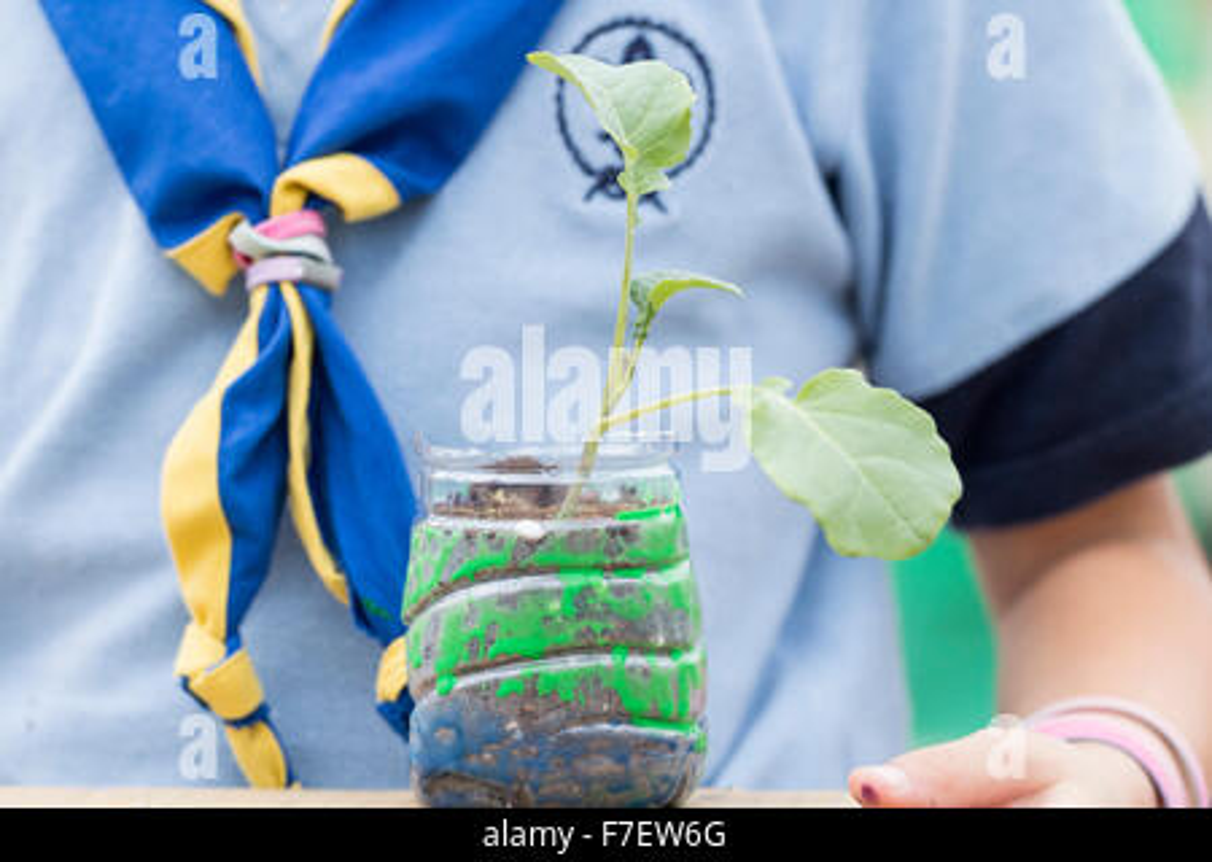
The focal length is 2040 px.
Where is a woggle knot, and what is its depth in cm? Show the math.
Position in the image: (286, 251)
Opposite edges: (227, 241), (340, 270)
Apparent span = sqrt((340 - 227)**2 + (270 - 241)**2) = 117 px
True span ~ 3.7 cm
Distance = focal length * true span / apparent span = 2040 * 3.7 / 117 = 64.5 cm
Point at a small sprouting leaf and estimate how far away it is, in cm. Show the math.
Position in the image: (855, 461)
Opposite edges: (750, 389), (941, 526)
Apparent span = sqrt((941 - 750)**2 + (526 - 389)**2) = 235 px
True span ~ 5.4 cm
Distance = focal length * true span / apparent span = 2040 * 5.4 / 235 = 46.9 cm
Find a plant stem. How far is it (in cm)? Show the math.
Position in the image: (612, 365)
Opposite edges: (569, 513), (636, 195)
Apparent span = sqrt((636 - 569)**2 + (513 - 195)**2) = 325 px
True span ~ 8.3 cm
Distance = focal length * true span / apparent span = 2040 * 8.3 / 325 = 52.1 cm
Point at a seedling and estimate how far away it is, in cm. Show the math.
Position in the image: (787, 429)
Opposite edges: (540, 52), (906, 553)
Apparent span = sqrt((906 - 540)**2 + (553 - 52)**2) = 620 px
True span ~ 14.4 cm
Distance = focal length * true span / apparent span = 2040 * 14.4 / 620 = 47.4 cm
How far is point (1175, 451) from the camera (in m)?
0.746
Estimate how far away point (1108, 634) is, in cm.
73.7
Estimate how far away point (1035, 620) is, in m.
0.780
